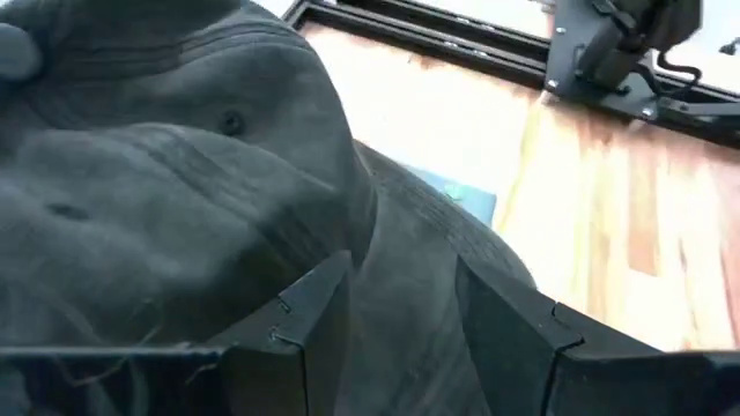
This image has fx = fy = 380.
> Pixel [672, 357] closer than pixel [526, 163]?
Yes
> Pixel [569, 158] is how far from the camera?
16.3 inches
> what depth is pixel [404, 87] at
17.6 inches
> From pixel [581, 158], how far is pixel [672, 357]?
17.0 inches
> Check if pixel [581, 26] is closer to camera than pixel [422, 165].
No
